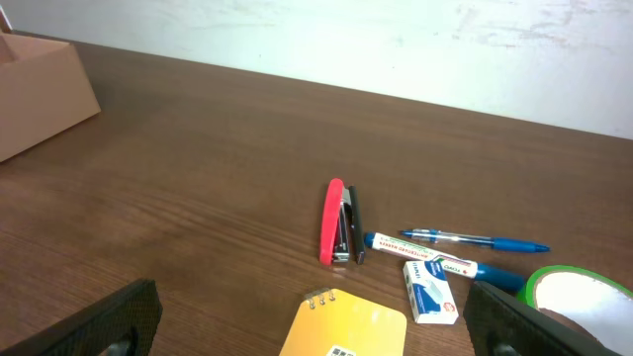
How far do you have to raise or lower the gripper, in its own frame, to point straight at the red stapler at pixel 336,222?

4 inches down

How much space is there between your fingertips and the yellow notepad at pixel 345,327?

6 inches

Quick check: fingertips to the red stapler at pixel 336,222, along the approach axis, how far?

8 inches

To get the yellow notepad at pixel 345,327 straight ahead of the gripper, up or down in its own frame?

down

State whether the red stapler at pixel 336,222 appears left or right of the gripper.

right

